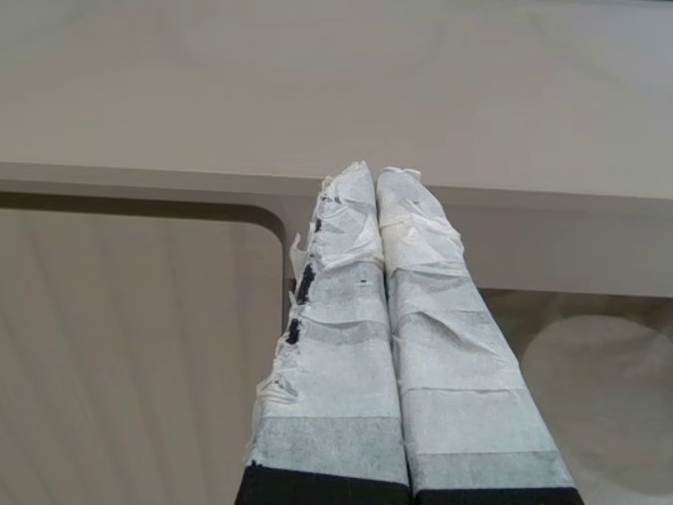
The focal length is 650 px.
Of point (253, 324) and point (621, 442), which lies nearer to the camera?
point (253, 324)
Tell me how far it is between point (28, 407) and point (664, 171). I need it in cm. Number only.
54.0
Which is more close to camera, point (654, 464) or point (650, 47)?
point (650, 47)
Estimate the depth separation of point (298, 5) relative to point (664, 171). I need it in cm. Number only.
12.8
